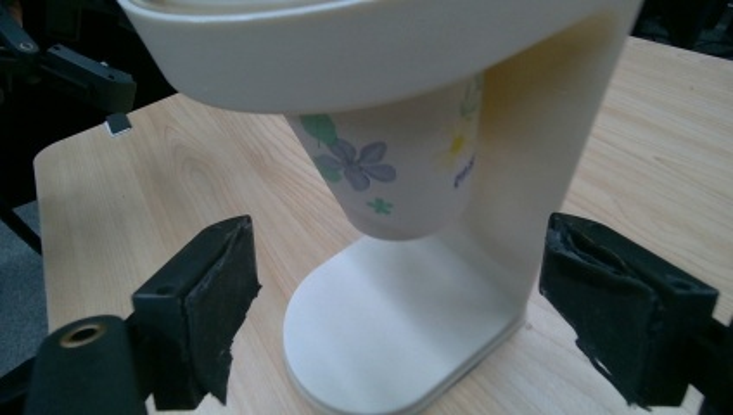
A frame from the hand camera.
Tell me if the point at (191, 211) is farther away than the point at (282, 134).
No
Looking at this photo, what's the depth of the point at (277, 350)?
21.7 cm.
If you stretched a string from the point at (324, 383) straight to the point at (547, 101), how long would it be?
Around 16.2 cm.
How far away from the viewer does the point at (163, 339) sit?
Its depth is about 6.4 cm.
depth from camera for the point at (547, 101)
11.5 cm, roughly.
At what distance from the camera does the point at (324, 383) appear?
Roughly 19.0 cm.
What's the camera depth reading for the point at (270, 166)?
I'd estimate 33.8 cm.
Between the point at (270, 166) and the point at (191, 211), how far is it?
About 7.7 cm, straight-line.
